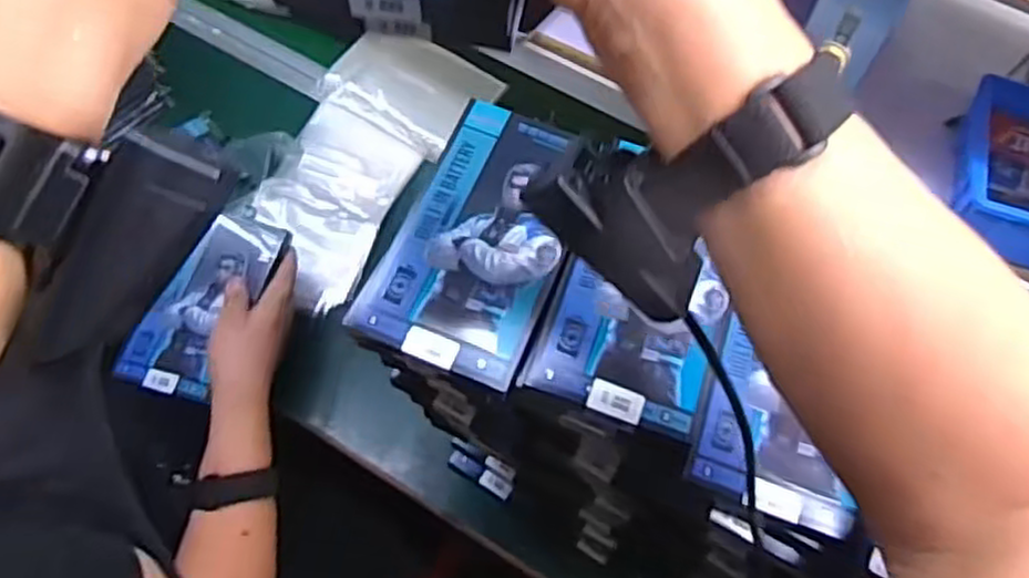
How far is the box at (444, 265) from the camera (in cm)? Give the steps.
Endpoints: (519, 115), (422, 363)
Actual span: about 15.8 cm
Span in the image = sqrt((519 - 422)^2 + (363 - 115)^2) = 266 px
Focal length: about 800 px
Depth = focal length * actual span / span in the image = 800 * 15.8 / 266 = 47.5 cm
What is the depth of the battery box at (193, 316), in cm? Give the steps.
Endpoints: (247, 217), (153, 392)
Actual span: about 17.8 cm
Span in the image = sqrt((247 - 153)^2 + (392 - 217)^2) = 199 px
Depth = focal length * actual span / span in the image = 800 * 17.8 / 199 = 71.6 cm
